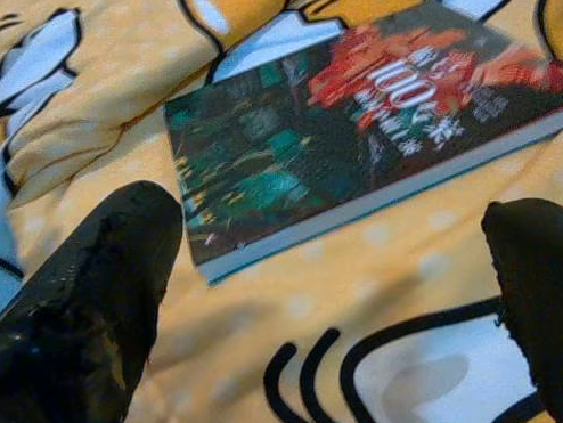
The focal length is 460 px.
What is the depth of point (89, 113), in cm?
28.0
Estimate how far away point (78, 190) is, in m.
0.269
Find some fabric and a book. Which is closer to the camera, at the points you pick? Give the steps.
Fabric: at (358, 336), depth ≈ 17.6 cm
Book: at (294, 147), depth ≈ 24.4 cm
Compare the depths: 17.6 < 24.4
Answer: fabric
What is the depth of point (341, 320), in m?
0.181
